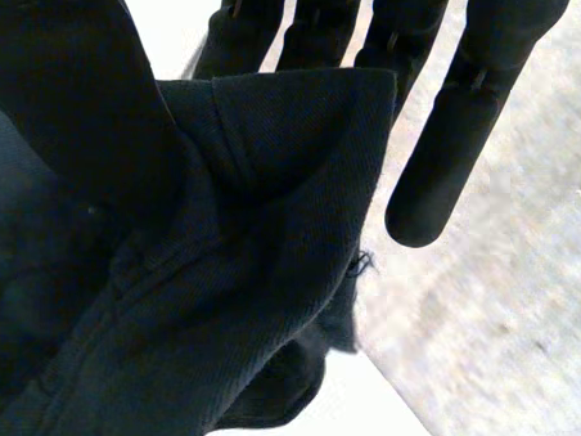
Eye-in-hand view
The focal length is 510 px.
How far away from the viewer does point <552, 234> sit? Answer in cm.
about 56.5 centimeters

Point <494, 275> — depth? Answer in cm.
about 59.3 centimeters

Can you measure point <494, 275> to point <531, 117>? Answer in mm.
about 183 millimeters

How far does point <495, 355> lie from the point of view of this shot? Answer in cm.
about 58.4 centimeters

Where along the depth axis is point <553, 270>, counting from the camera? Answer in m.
about 0.560 meters

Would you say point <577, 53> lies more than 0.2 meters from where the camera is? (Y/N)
Y

